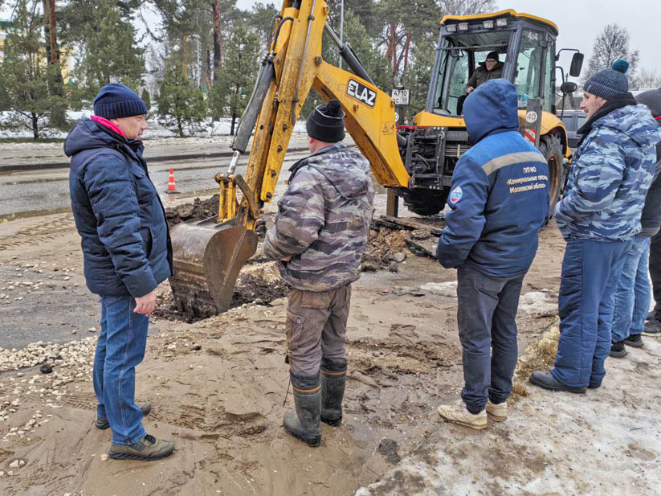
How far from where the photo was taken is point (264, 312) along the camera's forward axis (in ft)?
17.3

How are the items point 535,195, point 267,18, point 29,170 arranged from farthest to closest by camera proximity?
point 267,18 > point 29,170 > point 535,195

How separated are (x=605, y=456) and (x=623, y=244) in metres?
1.46

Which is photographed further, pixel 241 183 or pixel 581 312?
pixel 241 183

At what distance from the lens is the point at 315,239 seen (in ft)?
9.80

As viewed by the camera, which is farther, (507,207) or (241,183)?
(241,183)

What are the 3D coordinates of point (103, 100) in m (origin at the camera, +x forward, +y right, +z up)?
(2.77, -1.17, 0.76)

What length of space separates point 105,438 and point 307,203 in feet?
6.03

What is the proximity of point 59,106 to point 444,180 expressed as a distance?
1709cm

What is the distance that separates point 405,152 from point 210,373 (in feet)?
18.5

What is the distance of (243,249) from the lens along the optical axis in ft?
16.2

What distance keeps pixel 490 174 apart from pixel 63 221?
8.16 meters

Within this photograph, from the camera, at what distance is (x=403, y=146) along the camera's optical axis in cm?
861

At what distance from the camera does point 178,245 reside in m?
4.87

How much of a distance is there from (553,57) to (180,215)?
6.58 meters

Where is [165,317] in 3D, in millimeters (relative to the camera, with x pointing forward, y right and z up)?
(5278, -1629, -679)

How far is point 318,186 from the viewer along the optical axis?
9.79 feet

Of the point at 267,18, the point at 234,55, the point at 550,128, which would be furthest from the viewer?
the point at 267,18

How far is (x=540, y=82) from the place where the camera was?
344 inches

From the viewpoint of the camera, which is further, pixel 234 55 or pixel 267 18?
pixel 267 18

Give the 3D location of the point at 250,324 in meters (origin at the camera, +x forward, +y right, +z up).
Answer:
(4.97, -0.74, -0.70)

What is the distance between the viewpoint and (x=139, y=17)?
82.1 ft

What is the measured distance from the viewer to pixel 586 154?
374 centimetres
